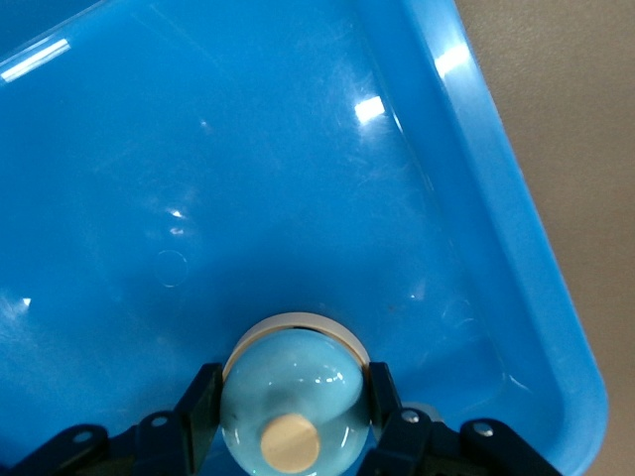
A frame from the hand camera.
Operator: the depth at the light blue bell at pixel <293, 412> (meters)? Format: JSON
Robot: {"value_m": 0.13}
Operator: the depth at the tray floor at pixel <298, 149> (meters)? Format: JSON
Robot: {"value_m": 0.16}
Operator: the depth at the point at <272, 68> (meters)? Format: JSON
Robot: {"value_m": 0.15}
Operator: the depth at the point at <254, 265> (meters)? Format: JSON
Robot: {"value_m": 0.16}
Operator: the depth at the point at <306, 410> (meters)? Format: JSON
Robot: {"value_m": 0.13}
